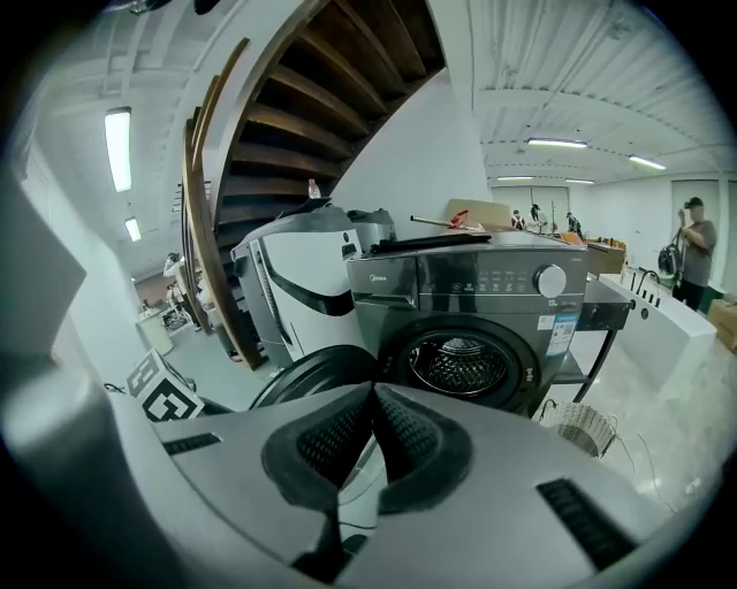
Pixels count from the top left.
<question>Along the viewing direction, how far away is point column 447, row 315?</question>
<answer>0.41 m</answer>
<question>Are the camera and point column 326, row 173 separated by more than 1.1 m? True or false?</question>
<answer>true</answer>
<question>What is the distance between the camera and point column 297, row 175?</question>
<answer>1.49 m</answer>
<question>please estimate depth for point column 221, row 369</question>
<answer>1.54 m</answer>
<question>I want to know how far point column 453, row 288 is from the camera.</question>
<answer>0.38 m</answer>
<question>Give me the direct distance from point column 519, row 330 to point column 214, row 318.</question>
<answer>2.27 m</answer>
<question>State how much farther from the camera point column 214, row 318 is than point column 519, row 330.</question>
<answer>1.12 m</answer>
